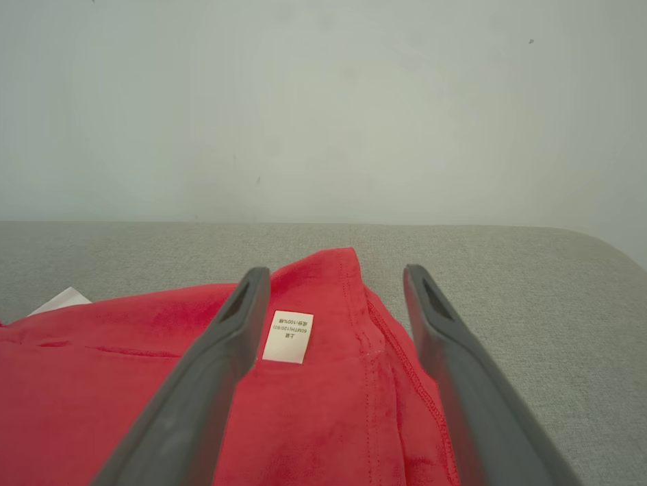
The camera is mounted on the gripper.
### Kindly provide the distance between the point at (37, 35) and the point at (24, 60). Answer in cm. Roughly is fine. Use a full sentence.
The vector from the point at (37, 35) to the point at (24, 60) has a length of 4 cm.

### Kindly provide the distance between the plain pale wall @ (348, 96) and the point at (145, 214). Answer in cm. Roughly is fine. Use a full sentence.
The vector from the plain pale wall @ (348, 96) to the point at (145, 214) has a length of 40 cm.

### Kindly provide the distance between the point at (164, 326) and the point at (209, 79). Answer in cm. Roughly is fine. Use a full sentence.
The vector from the point at (164, 326) to the point at (209, 79) has a length of 39 cm.

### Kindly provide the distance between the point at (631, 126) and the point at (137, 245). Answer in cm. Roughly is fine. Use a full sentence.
The vector from the point at (631, 126) to the point at (137, 245) has a length of 69 cm.

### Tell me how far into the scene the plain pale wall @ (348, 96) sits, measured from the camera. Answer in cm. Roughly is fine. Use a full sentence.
The plain pale wall @ (348, 96) is at a depth of 49 cm.

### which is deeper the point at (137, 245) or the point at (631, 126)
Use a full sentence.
When the point at (137, 245) and the point at (631, 126) are compared by camera distance, the farther is the point at (631, 126).

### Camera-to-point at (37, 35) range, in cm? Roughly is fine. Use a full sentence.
The point at (37, 35) sits 49 cm from the camera.

